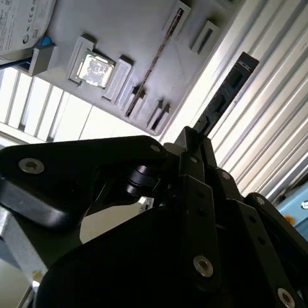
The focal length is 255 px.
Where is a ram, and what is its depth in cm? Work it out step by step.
Pixel: (227, 96)
Edges: (200, 132), (251, 56)
Span in pixels = √((251 - 200)² + (132 - 56)²) = 92 px
Real span ≈ 5.0 cm
Distance from the camera = focal length · real span / span in pixels = 255 · 5.0 / 92 = 13.9 cm
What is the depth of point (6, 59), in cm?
23.5
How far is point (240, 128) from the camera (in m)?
0.354
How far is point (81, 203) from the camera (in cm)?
7.0
